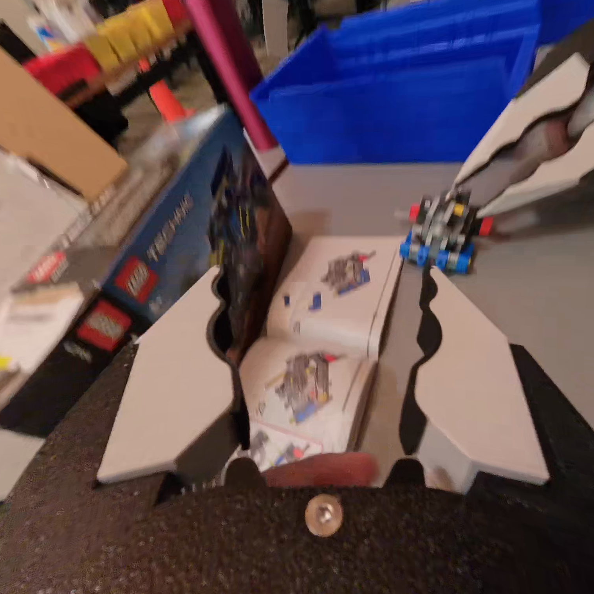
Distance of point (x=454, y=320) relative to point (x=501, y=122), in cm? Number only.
20.2
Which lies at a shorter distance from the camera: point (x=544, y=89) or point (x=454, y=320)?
point (x=454, y=320)
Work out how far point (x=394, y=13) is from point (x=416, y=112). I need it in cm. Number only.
21.7
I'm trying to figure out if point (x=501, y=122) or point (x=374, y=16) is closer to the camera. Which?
point (x=501, y=122)
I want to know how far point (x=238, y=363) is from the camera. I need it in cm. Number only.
26.6
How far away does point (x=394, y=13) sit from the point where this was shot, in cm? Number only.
41.5
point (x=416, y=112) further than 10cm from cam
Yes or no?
yes
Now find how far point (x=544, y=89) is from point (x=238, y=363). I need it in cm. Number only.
29.8
